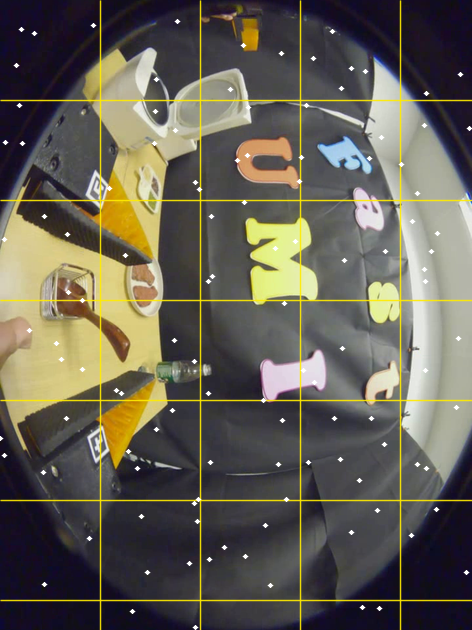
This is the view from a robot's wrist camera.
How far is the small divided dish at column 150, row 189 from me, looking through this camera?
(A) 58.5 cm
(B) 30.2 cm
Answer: A
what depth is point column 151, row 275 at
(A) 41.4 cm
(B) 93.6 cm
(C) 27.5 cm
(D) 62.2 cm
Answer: D
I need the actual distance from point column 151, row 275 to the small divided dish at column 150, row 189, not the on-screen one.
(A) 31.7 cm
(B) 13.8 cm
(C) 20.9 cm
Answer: A
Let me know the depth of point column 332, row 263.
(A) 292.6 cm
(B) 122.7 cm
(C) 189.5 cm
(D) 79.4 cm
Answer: D
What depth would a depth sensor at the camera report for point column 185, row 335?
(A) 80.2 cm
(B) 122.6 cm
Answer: A
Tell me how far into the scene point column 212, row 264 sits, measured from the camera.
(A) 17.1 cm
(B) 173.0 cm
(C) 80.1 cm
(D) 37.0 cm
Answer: C
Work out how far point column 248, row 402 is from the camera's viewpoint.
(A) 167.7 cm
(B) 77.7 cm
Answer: B
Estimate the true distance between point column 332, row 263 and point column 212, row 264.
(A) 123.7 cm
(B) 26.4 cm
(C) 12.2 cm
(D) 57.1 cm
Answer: D
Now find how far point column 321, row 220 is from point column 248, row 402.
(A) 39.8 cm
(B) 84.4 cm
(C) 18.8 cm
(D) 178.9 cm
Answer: B
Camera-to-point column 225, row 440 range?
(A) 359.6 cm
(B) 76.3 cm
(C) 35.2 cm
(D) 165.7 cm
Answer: B
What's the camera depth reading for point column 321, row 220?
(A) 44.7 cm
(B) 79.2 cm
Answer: B
